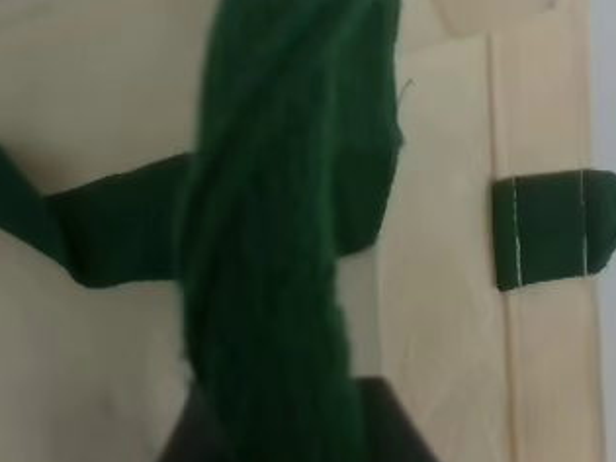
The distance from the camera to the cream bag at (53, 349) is 17.4 inches.
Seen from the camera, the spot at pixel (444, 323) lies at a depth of 16.8 inches.
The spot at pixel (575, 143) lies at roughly 17.7 inches from the camera.
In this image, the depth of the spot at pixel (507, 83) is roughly 17.5 inches.
